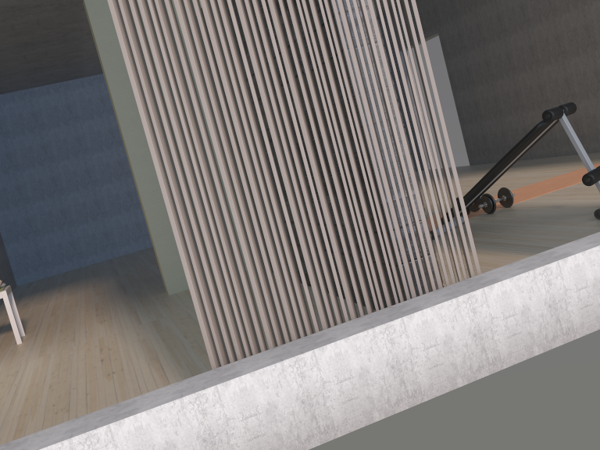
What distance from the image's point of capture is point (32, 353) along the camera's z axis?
4.94m

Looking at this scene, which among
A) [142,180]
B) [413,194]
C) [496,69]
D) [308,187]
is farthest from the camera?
[496,69]

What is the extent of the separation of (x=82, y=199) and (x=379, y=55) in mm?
8413

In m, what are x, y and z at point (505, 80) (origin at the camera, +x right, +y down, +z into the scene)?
(2.72, -1.92, 9.04)

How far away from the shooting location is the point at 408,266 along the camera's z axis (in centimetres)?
261

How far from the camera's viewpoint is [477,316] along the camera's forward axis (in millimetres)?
2466

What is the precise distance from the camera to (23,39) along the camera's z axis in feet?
24.5

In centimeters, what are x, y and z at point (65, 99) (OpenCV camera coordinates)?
(-353, -189, 1055)

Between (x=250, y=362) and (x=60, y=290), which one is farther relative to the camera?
(x=60, y=290)

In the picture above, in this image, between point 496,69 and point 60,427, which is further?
point 496,69

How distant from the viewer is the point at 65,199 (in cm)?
1059

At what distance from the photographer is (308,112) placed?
248 cm

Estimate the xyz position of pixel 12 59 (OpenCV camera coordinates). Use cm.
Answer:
(-339, -195, 827)

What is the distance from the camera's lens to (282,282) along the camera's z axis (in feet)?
8.14

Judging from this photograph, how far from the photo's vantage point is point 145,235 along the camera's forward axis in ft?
35.9

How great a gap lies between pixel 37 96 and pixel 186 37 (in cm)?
892

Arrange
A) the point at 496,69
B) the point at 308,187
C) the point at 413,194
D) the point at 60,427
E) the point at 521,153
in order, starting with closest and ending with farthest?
the point at 60,427 → the point at 413,194 → the point at 308,187 → the point at 521,153 → the point at 496,69

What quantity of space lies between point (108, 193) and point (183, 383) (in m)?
8.90

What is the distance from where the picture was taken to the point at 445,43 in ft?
33.3

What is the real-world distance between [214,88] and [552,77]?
6751mm

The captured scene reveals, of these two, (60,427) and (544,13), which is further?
(544,13)

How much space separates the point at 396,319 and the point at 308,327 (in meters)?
0.33

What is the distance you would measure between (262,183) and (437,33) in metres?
8.61
